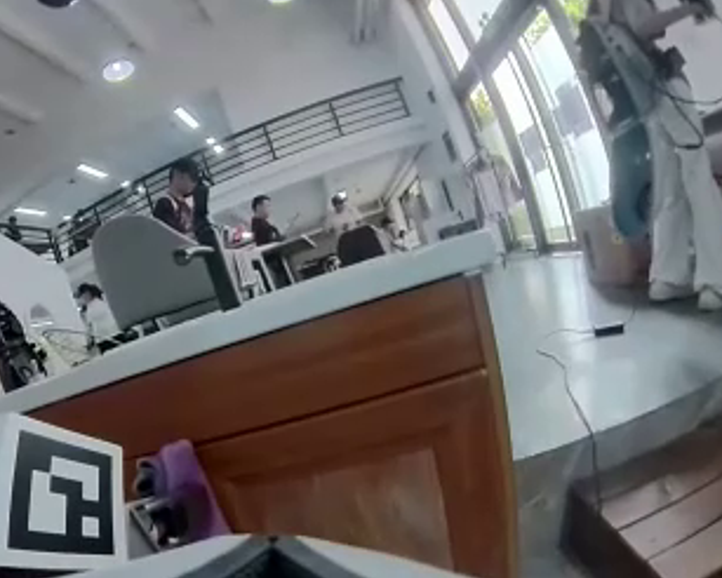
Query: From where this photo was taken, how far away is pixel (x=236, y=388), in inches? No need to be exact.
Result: approximately 10 inches
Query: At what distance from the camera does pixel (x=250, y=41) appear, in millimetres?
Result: approximately 5587 millimetres
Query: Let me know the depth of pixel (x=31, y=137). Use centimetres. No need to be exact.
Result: approximately 436 centimetres
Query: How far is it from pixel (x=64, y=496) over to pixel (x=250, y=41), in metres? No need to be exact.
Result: approximately 7.27 metres
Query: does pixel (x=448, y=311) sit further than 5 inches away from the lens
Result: yes
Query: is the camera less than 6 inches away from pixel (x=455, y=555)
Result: no
